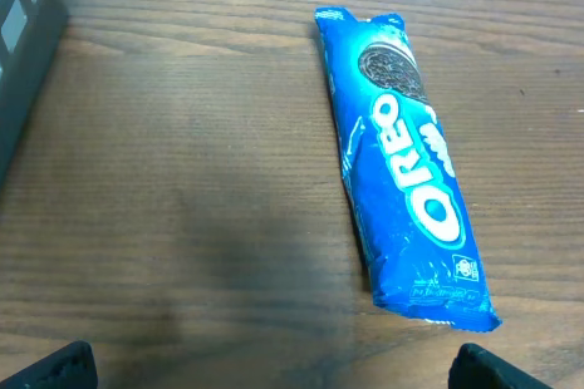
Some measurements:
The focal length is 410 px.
**Question:** For this image, determine the depth of the blue Oreo pack at [408, 206].
(A) 39.5 cm (B) 8.5 cm (C) 18.3 cm
**Answer:** (C) 18.3 cm

**Question:** How far across, left or right, is the blue Oreo pack at [408, 206] from the jaws?
(A) left: 6.3 cm (B) right: 6.3 cm
**Answer:** (B) right: 6.3 cm

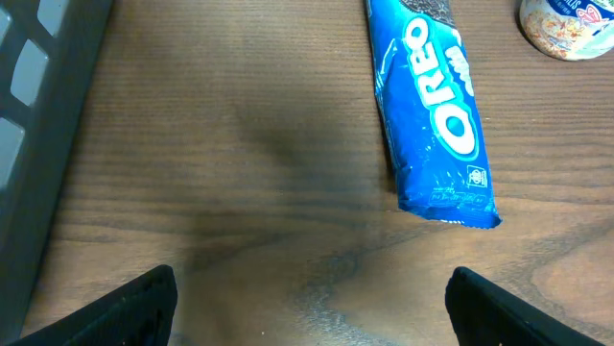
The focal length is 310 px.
**Question:** For this image, determine the depth of the blue Oreo pack at [423, 80].
(A) 32.9 cm (B) 17.3 cm
**Answer:** (B) 17.3 cm

**Question:** How far across, left or right, is the blue Oreo pack at [423, 80] from the jaws?
(A) right: 6.4 cm (B) left: 6.4 cm
**Answer:** (A) right: 6.4 cm

